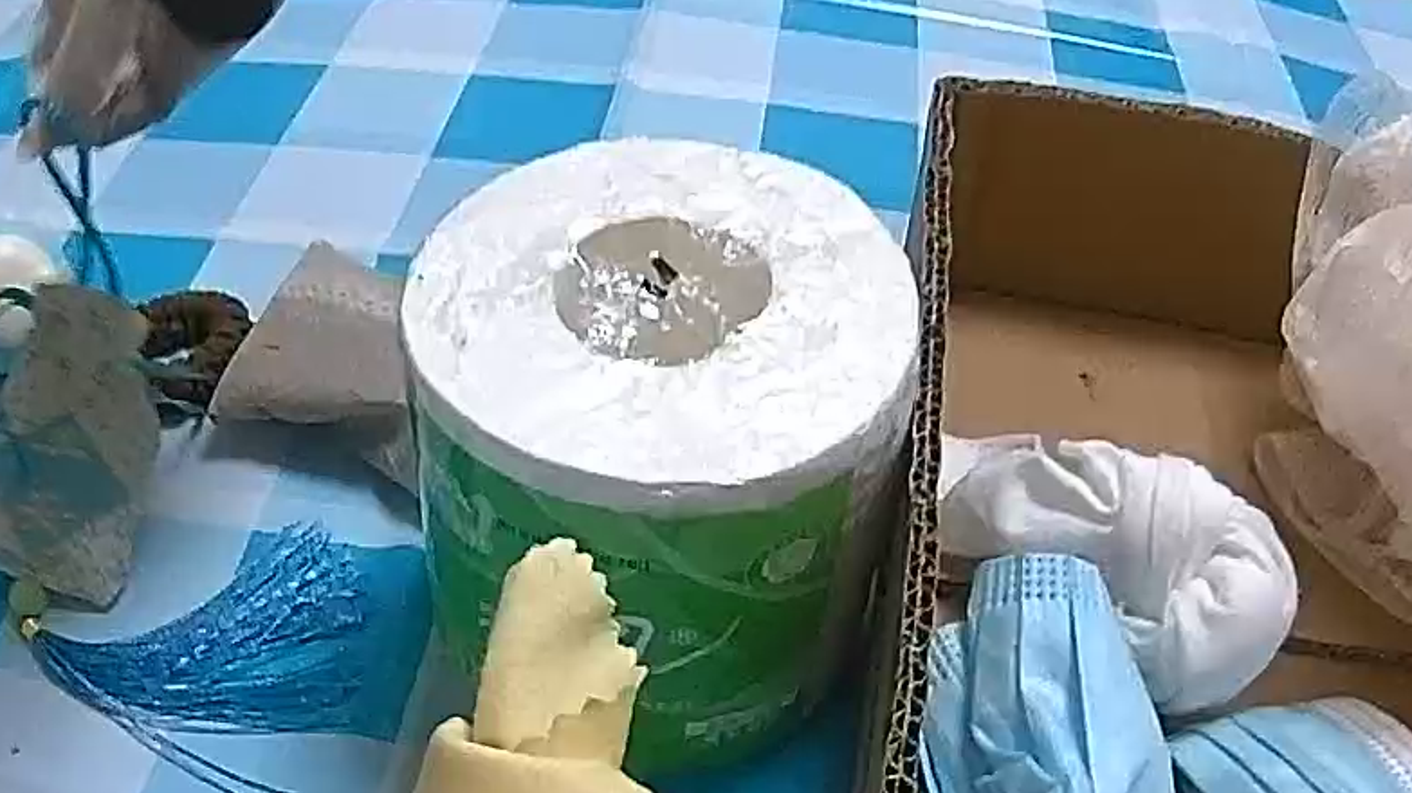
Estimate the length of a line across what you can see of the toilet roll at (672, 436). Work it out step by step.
Real size ≈ 13.0 cm
Opposite edges: (639, 141), (709, 759)
Size in pixels = √((709 − 639)² + (759 − 141)²) = 622 px
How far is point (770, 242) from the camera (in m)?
0.253
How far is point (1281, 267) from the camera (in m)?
0.338
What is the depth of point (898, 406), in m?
0.231
